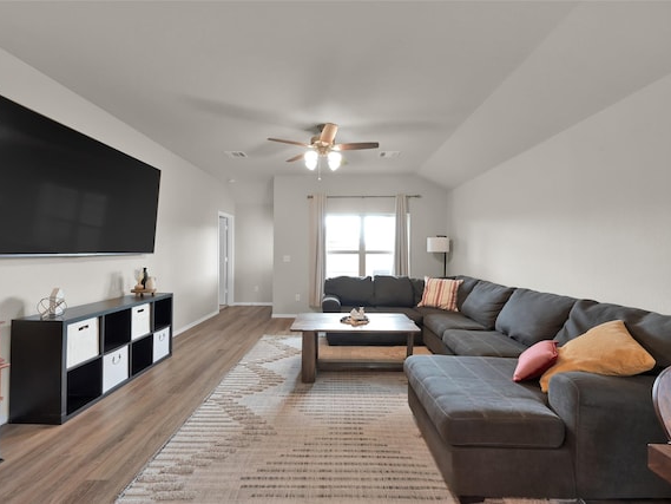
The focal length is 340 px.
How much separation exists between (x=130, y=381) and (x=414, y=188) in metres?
5.17

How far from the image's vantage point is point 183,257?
507 cm

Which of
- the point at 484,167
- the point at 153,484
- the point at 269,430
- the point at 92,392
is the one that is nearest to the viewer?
the point at 153,484

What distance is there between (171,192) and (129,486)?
3.77 metres

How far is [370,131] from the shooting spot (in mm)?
3988

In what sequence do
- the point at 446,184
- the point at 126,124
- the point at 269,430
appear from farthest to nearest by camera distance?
the point at 446,184 → the point at 126,124 → the point at 269,430

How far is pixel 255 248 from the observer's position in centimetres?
770

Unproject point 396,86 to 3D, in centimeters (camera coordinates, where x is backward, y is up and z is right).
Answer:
(-288, 138, 51)

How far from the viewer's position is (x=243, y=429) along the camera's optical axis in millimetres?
2397

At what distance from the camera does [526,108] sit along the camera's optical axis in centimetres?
302

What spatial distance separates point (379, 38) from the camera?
87.4 inches

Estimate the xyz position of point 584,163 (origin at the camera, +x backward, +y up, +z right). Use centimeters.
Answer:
(-290, 74, 208)

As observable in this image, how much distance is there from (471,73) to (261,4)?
1.63 meters

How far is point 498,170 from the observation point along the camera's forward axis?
4507 mm

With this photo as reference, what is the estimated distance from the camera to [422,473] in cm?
192

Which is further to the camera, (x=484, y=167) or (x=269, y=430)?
(x=484, y=167)

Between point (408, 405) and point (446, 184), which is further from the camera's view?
point (446, 184)

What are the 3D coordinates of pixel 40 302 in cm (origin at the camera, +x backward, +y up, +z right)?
(-262, -39, -226)

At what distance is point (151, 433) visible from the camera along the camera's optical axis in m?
2.33

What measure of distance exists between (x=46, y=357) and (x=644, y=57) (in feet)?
14.1

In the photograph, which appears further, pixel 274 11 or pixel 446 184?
pixel 446 184

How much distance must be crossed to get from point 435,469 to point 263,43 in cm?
282

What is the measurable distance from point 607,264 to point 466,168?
2675 millimetres
